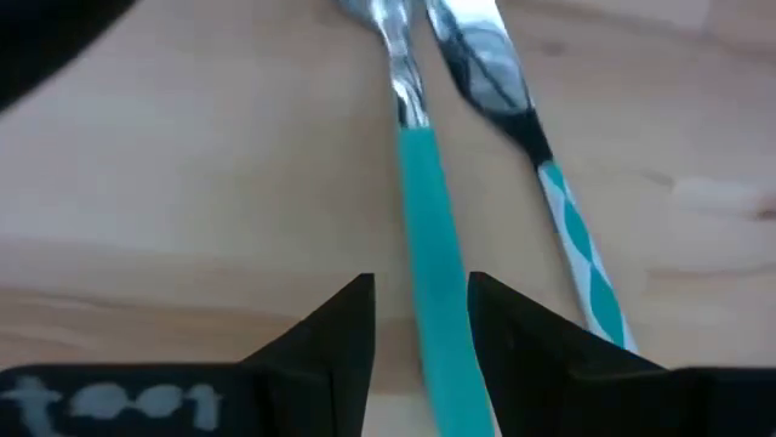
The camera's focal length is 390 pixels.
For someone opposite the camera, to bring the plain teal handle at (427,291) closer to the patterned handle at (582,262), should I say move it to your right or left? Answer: left
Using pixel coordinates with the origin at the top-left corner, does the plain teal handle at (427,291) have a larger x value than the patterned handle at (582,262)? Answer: no
